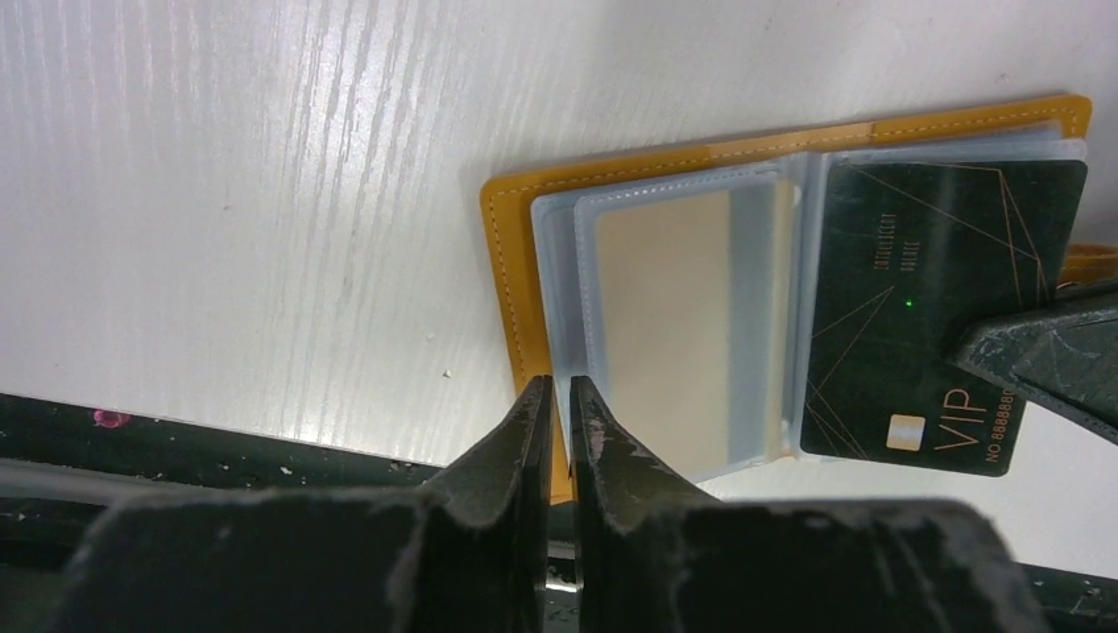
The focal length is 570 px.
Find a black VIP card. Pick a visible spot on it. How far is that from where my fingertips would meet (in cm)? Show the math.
Where the fingertips would meet: at (560, 389), depth ≈ 14.9 cm
Black VIP card: at (944, 234), depth ≈ 14.1 cm
Ahead = object depth - fingertip depth = 14.1 - 14.9 = -0.8 cm
Right of the fingertips ≈ 9.6 cm
Down from the fingertips ≈ -4.0 cm
Distance = sqrt(ahead^2 + right^2 + down^2) = sqrt((-0.8)^2 + 9.6^2 + (-4.0)^2) = 10.4 cm
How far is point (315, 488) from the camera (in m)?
0.178
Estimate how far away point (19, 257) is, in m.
0.137
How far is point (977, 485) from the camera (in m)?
0.206
